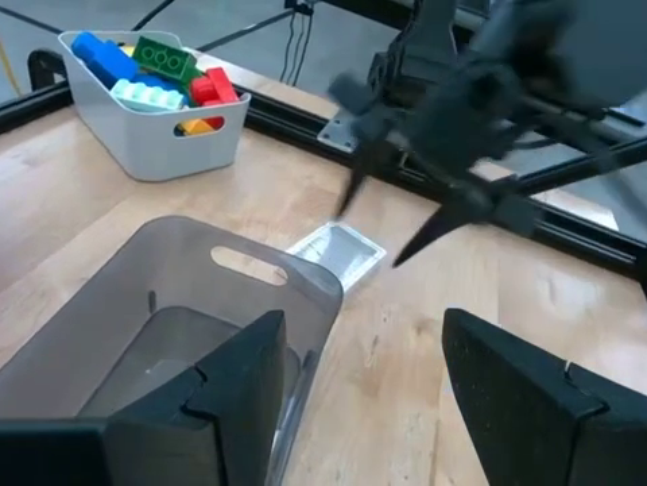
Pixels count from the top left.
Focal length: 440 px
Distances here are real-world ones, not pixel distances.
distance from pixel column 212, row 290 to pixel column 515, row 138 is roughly 0.23 m
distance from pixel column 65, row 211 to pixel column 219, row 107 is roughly 0.17 m
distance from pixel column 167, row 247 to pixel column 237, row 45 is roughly 3.26 m
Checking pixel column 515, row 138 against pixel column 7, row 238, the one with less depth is pixel column 515, row 138.
